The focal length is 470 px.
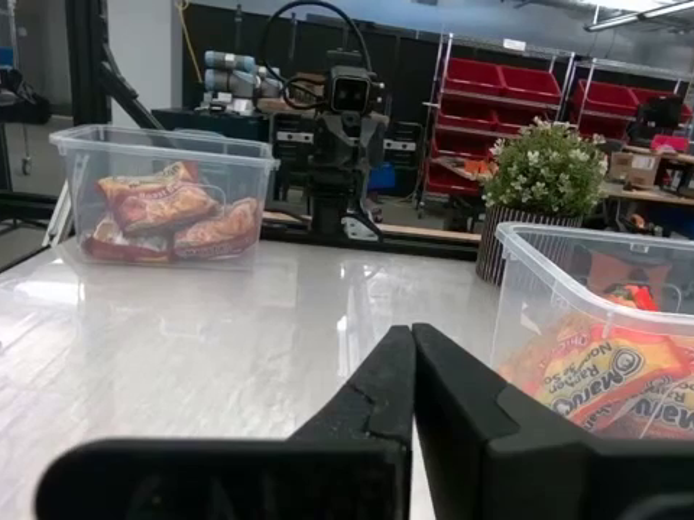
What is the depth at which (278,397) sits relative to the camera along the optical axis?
0.372 meters

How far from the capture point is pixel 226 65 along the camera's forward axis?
299.0cm

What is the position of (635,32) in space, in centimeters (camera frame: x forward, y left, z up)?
(426.5, -269.7, 213.0)

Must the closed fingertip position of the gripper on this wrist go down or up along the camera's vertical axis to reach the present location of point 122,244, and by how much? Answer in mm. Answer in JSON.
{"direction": "up", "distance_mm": 37}

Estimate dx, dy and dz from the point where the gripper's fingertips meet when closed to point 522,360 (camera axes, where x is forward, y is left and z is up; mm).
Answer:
(241, -119, -57)

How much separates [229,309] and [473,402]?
0.463m

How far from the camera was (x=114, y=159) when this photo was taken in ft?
1.710

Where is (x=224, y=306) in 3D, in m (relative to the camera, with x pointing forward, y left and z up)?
(0.512, 0.132, -0.051)

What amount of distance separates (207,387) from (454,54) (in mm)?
4087

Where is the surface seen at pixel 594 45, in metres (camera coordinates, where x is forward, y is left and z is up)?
(4.278, -2.316, 2.006)

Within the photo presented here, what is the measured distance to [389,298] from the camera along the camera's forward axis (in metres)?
0.585

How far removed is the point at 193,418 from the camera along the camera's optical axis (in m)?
0.339

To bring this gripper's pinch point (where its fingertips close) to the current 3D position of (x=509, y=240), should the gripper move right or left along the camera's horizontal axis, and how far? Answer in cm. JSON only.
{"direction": "right", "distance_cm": 10.7}

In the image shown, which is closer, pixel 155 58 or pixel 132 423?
pixel 132 423

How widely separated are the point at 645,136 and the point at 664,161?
0.420 m

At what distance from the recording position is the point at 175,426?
329 millimetres

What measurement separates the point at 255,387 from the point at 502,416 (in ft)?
1.130

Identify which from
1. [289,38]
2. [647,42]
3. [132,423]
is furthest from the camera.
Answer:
[647,42]

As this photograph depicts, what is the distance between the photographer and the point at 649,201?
9.932ft

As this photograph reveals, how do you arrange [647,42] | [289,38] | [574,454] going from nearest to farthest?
[574,454]
[289,38]
[647,42]

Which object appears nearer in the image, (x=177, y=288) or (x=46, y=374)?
(x=46, y=374)

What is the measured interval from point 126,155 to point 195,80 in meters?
3.547

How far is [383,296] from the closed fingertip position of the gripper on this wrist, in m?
0.481

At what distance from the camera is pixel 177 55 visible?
374.3cm

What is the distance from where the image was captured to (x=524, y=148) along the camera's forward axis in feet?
2.048

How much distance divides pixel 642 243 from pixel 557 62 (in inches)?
169.83
